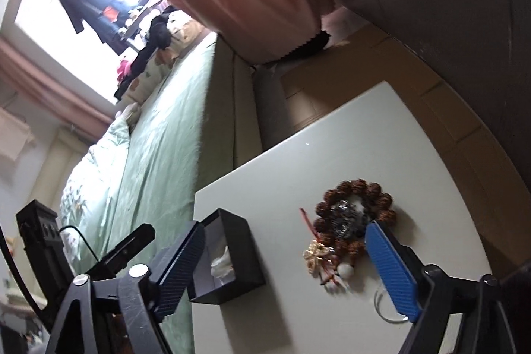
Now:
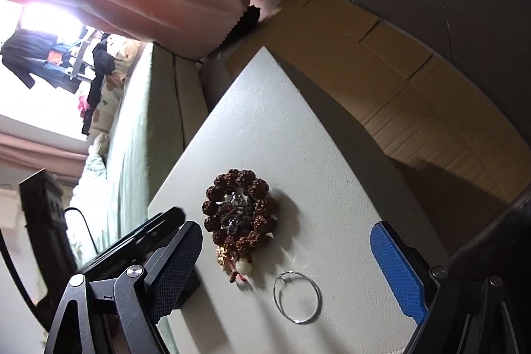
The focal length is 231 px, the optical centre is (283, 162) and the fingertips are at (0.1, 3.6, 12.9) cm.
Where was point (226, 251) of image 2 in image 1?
[325, 254]
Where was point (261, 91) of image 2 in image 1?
[383, 121]
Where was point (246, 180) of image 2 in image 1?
[377, 191]
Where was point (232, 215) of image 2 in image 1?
[346, 221]
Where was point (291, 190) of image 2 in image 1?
[410, 209]
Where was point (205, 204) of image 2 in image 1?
[320, 205]
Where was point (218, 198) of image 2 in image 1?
[334, 202]
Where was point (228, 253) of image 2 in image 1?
[326, 256]
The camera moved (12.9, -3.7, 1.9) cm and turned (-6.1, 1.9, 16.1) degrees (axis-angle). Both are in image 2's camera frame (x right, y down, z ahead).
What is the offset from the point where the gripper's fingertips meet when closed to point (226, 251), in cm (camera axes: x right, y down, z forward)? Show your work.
Same point in image 1: (325, 254)
Lens distortion: too large to triangulate
Estimated depth: about 24.6 cm
Right of the camera: about -6.6 cm
Down from the camera: about 10.3 cm
Offset = (right, down, depth) - fingertips = (-6.6, 10.3, 24.6) - (0.1, 3.6, 12.9) = (-6.7, 6.7, 11.7) cm
Between the fingers? no
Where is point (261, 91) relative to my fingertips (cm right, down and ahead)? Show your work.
Same point in image 1: (383, 121)
Lens distortion: too large to triangulate
Estimated depth: about 26.7 cm
Right of the camera: about -2.7 cm
Down from the camera: about -8.4 cm
Offset = (right, down, depth) - fingertips = (-2.7, -8.4, 26.7) - (0.1, 3.6, 12.9) = (-2.8, -12.0, 13.8) cm
Between the fingers? no
